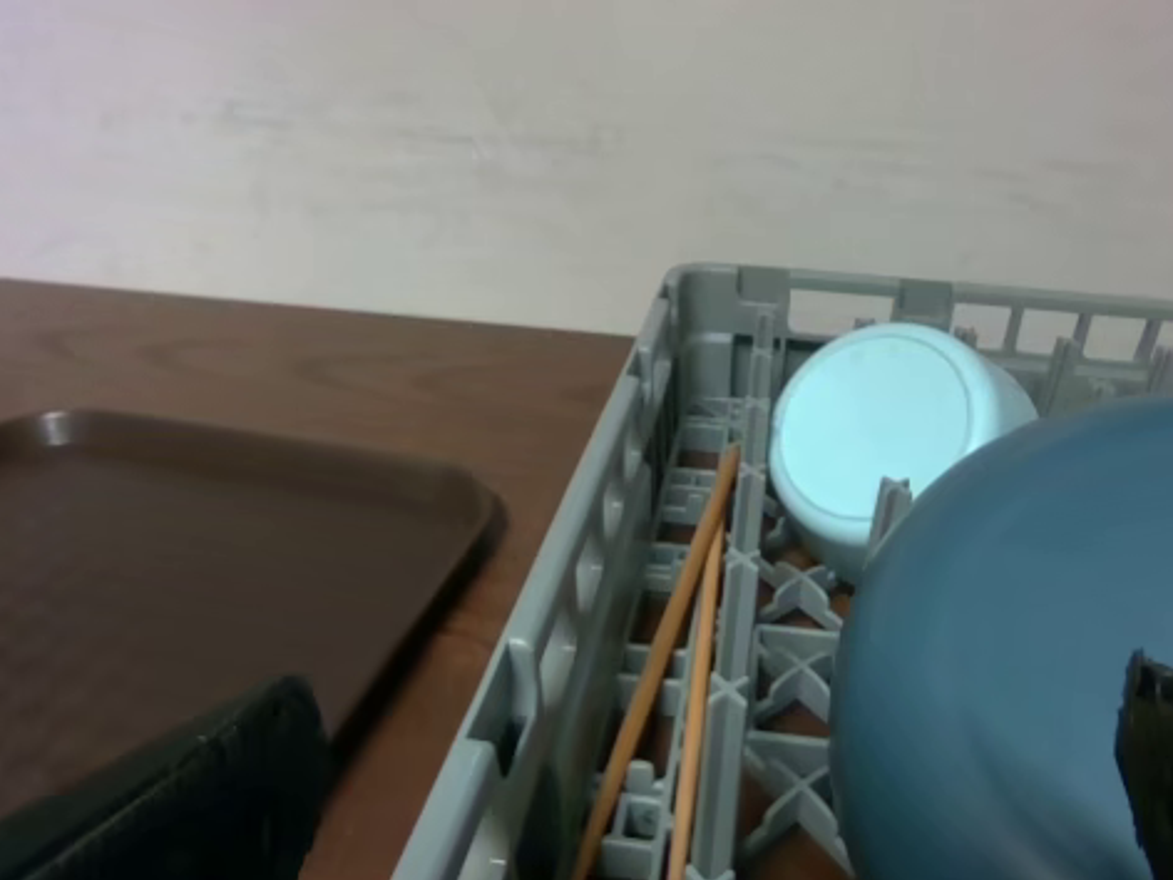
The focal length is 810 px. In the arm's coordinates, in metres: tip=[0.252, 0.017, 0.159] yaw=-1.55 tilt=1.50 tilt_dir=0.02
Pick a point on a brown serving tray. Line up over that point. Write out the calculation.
Brown serving tray: at (167, 560)
Where the gripper would land: below the picture
Offset right in the picture: about -0.246 m
Offset up in the picture: about 0.231 m
Picture right, in the arm's axes = (cos(yaw), sin(yaw)) = (cos(-1.55), sin(-1.55)) = (0.021, -1.000)
Picture up, in the arm's axes = (-sin(yaw), cos(yaw)) = (1.000, 0.021)
Move = offset right * picture right + offset up * picture up = -0.246 * (0.021, -1.000) + 0.231 * (1.000, 0.021) = (0.226, 0.251) m
New position = tip + move = (0.252, 0.017) + (0.226, 0.251) = (0.478, 0.268) m
Distance to move = sqrt(0.226^2 + 0.251^2) = 0.338 m
Lined up already (within 0.02 m)? 0.338 >= 0.02, so no
